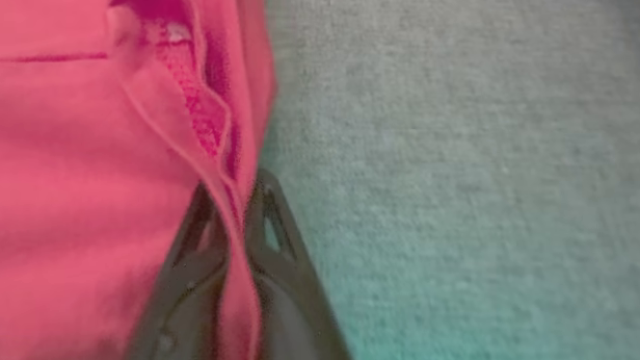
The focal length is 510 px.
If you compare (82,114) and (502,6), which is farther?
(502,6)

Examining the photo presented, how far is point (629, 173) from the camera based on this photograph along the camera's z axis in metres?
0.128

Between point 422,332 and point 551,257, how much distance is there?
0.033m

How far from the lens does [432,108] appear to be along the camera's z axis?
13.1cm

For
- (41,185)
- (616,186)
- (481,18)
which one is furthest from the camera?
(481,18)

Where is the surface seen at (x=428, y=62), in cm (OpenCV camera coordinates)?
(2.8, -3.0, 13.7)

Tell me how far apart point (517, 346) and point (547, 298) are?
1.2 cm

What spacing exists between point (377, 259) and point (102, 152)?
0.064 m

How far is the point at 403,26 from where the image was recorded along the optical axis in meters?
0.143

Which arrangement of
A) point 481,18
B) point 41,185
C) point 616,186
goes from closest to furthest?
point 41,185, point 616,186, point 481,18

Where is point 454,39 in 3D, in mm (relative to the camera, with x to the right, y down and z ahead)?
(35, -38, 142)

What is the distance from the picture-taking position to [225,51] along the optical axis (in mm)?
115

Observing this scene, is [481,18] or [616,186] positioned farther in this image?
[481,18]

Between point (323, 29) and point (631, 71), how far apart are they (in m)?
0.079

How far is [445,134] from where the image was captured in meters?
0.128

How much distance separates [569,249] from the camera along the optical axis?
118mm

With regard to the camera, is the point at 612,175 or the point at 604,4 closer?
the point at 612,175

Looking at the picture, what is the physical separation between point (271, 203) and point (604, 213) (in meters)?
0.076

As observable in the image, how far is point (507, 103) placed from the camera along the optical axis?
13.4cm

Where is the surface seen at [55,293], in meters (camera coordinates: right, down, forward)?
(-0.053, 0.023, 0.097)

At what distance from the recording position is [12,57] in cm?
11.7

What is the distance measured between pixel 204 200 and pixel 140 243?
0.021m

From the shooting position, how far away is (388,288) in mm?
110
